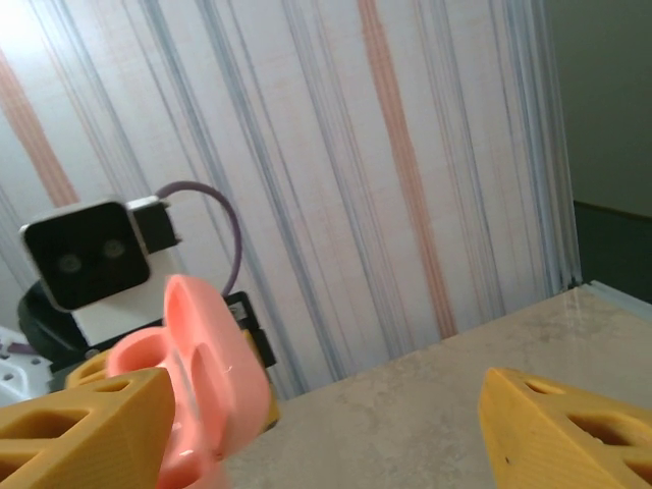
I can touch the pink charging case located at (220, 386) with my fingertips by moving 2.5 cm to the left, 0.1 cm down and 0.0 cm forward.
